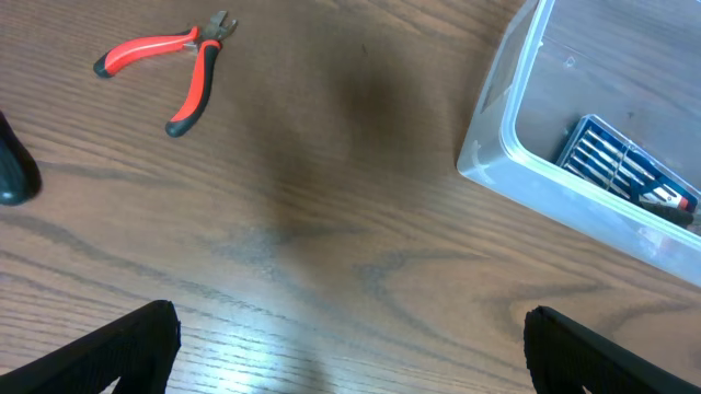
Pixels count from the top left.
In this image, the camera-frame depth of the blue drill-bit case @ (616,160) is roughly 312 millimeters.
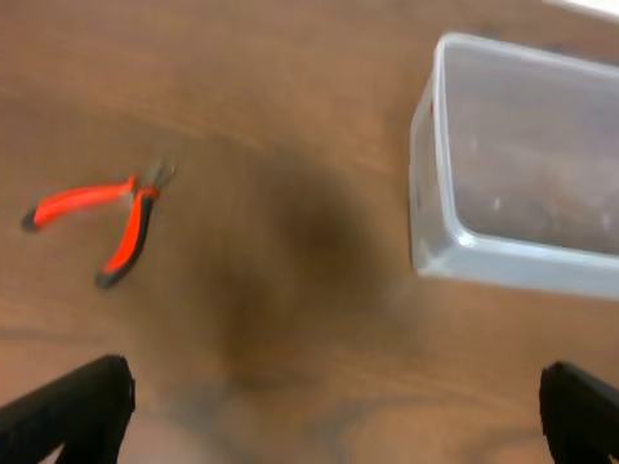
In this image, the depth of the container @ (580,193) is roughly 402 millimeters.
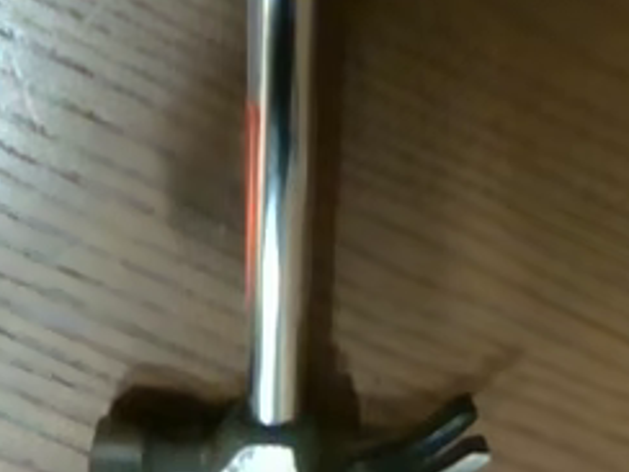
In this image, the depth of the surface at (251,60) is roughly 115 millimeters.
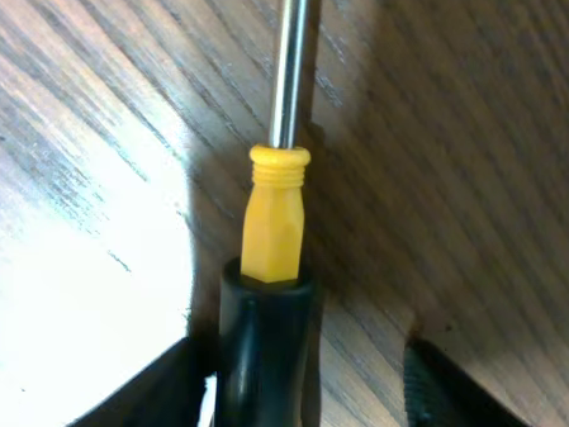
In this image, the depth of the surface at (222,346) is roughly 79 millimeters.
